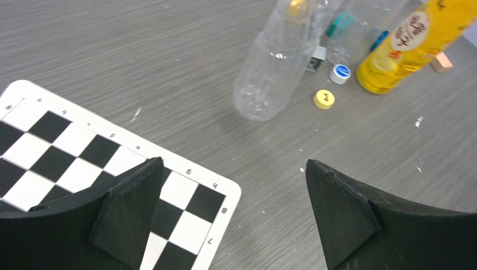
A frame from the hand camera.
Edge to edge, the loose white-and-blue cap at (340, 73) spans 3.0 centimeters.
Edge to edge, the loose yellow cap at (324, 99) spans 3.0 centimeters.
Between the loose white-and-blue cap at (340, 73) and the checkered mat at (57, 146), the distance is 42.4 centimeters.
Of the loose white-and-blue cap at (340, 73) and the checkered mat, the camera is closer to the checkered mat.
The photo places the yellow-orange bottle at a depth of 32.7 centimeters.
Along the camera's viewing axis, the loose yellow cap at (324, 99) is 37.8 centimeters out.
